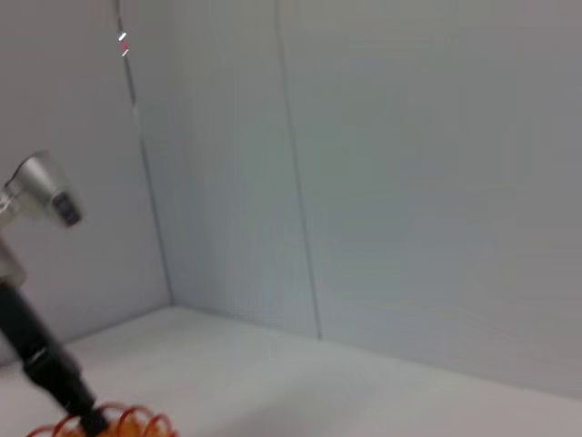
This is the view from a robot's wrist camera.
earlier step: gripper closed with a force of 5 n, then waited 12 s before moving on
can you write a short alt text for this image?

blurry wrist-camera shot of a gripper over a bare white work surface with grey walls.

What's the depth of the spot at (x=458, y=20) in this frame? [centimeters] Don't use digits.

forty-six centimetres

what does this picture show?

a blurry view of a mostly empty white surface with pale grey panels behind it, and a black and silver gripper at the left reaching down to something orange with red loops.

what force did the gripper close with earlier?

it closed with a force of 5 n.

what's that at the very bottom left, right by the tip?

it's something orange with curly red loops, but it's too cut off to say exactly what.

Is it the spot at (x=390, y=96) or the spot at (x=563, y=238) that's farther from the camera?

the spot at (x=390, y=96)

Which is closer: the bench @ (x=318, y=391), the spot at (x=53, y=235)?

the bench @ (x=318, y=391)

